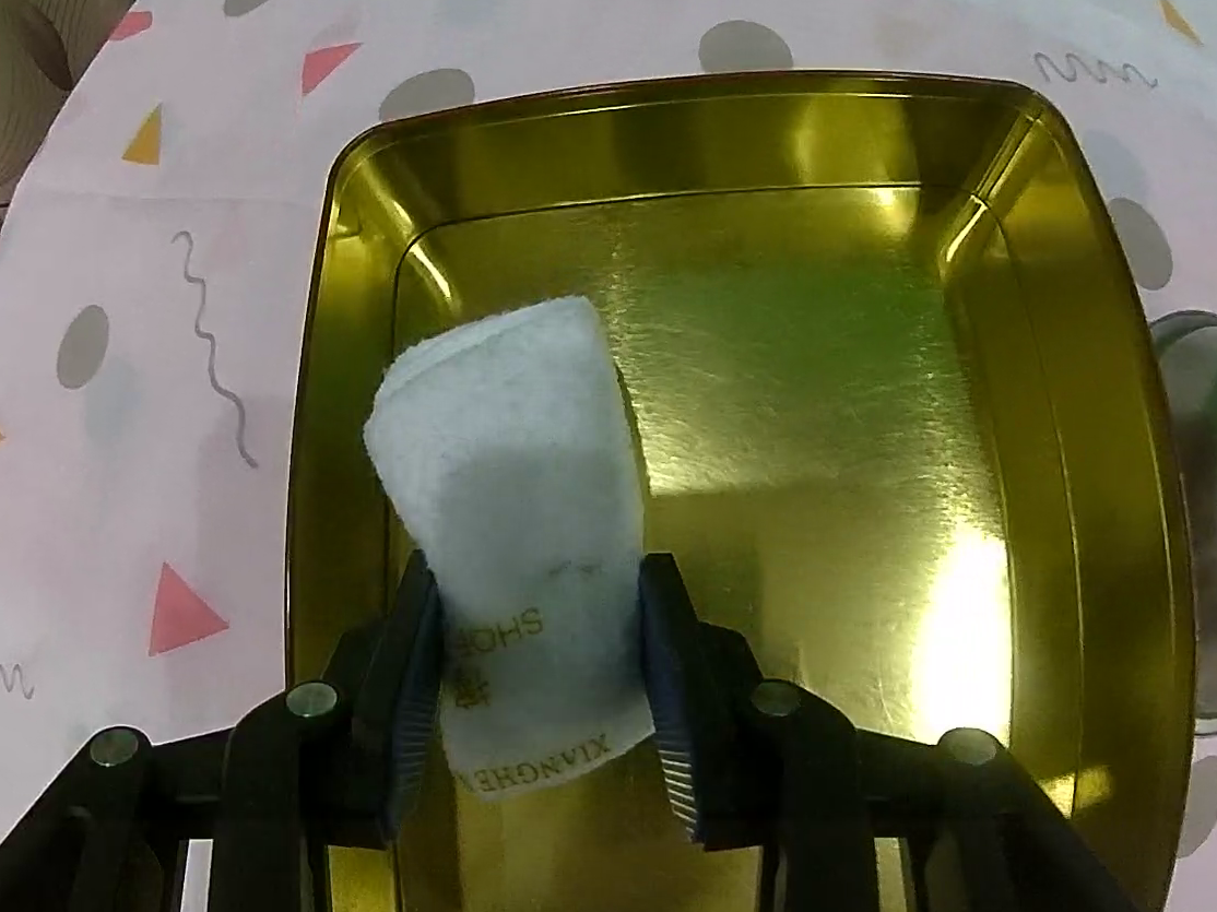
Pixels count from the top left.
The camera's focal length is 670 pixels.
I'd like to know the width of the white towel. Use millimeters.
36

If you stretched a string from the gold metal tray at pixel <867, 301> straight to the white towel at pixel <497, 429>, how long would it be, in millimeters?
107

